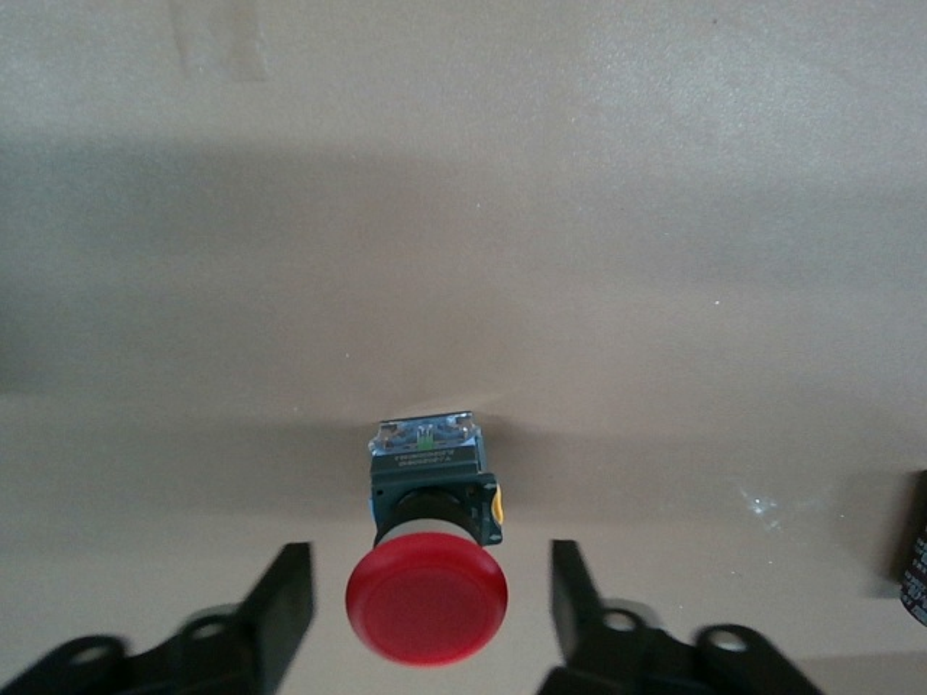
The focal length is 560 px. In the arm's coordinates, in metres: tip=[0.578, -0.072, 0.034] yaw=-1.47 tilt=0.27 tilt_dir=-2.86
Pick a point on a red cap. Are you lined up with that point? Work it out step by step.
Red cap: pixel (426, 600)
Where the gripper would land: (432, 565)
Gap right in the image ~ 0.000 m
Gap up in the image ~ 0.017 m, after correcting for the viewing angle (in raw pixels, the point is below the landing spot)
Image right, in the arm's axes = (cos(yaw), sin(yaw)) = (cos(-1.47), sin(-1.47)) = (0.101, -0.995)
Image up, in the arm's axes = (-sin(yaw), cos(yaw)) = (0.995, 0.101)
Move = gap right * image right + gap up * image up = 0.000 * (0.101, -0.995) + 0.017 * (0.995, 0.101) = (0.017, 0.002) m
New position = tip + move = (0.578, -0.072) + (0.017, 0.002) = (0.595, -0.070) m
Distance to move = sqrt(0.017**2 + 0.002**2) = 0.017 m
Lined up (within 0.02 m)? 0.017 < 0.02, so yes
